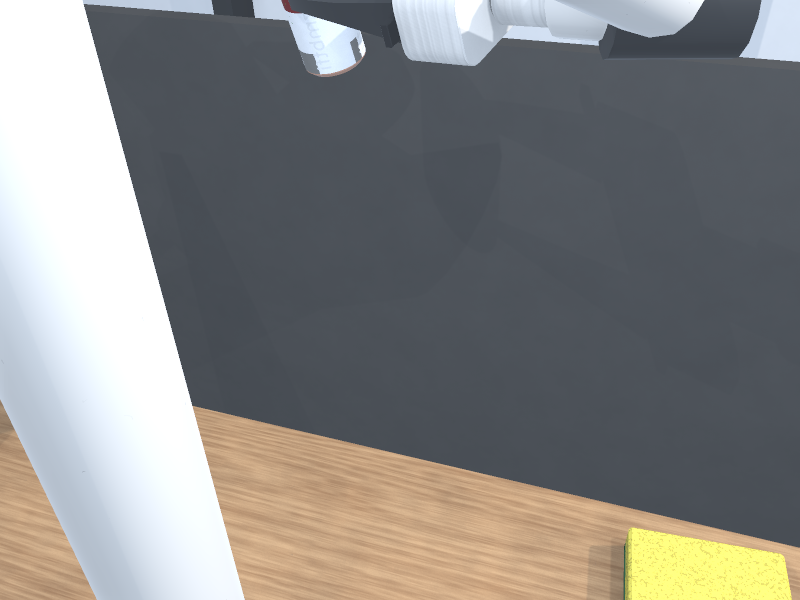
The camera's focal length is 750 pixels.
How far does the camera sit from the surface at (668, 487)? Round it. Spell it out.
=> Ninety-six centimetres.
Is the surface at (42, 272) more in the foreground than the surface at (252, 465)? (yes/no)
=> Yes.
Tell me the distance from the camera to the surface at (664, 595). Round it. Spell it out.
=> Forty-nine centimetres.
